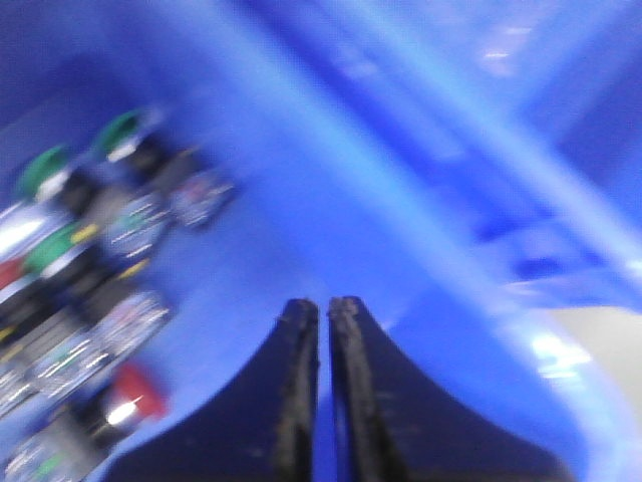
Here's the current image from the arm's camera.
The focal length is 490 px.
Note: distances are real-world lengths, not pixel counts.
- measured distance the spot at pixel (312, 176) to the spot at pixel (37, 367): 7.0 inches.
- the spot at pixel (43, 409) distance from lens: 10.2 inches.
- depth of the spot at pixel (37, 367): 10.1 inches.
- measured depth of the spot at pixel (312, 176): 8.3 inches.
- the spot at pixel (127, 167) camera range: 11.4 inches.
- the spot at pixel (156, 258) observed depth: 11.5 inches.
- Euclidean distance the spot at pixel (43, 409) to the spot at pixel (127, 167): 5.4 inches.
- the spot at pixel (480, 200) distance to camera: 9.0 inches.
